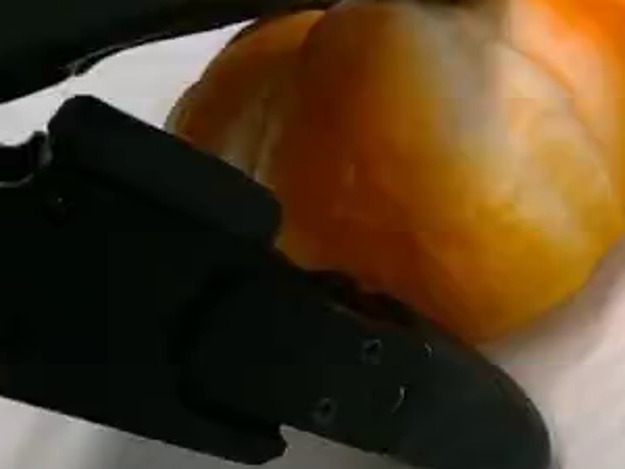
Seen from the camera, the bread at (471, 167) lies at a depth of 11.4 cm.
The distance between the camera and point (88, 465) comes out to 16.2 cm.
Checking point (134, 67) against point (380, 399), the one with less depth is point (380, 399).
The camera sees point (476, 307) at a depth of 11.8 cm.
